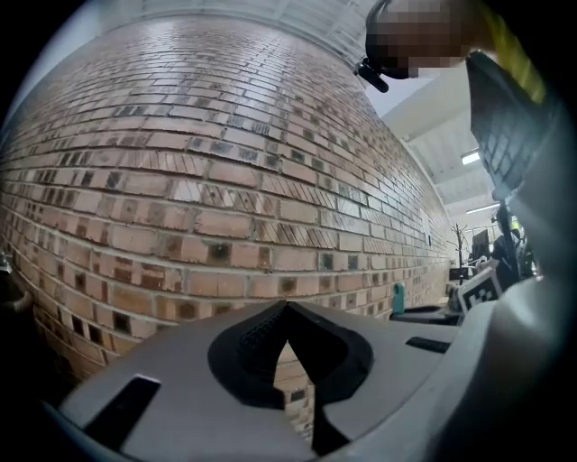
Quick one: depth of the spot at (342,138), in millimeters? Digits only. 512
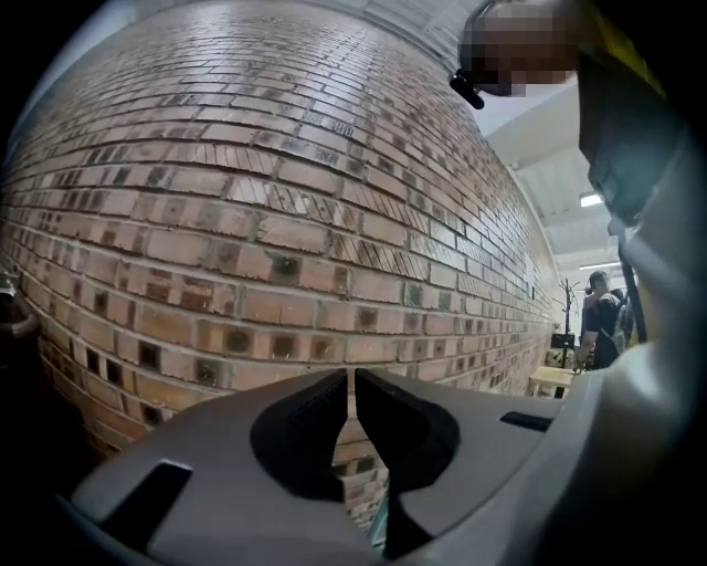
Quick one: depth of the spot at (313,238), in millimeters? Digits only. 276
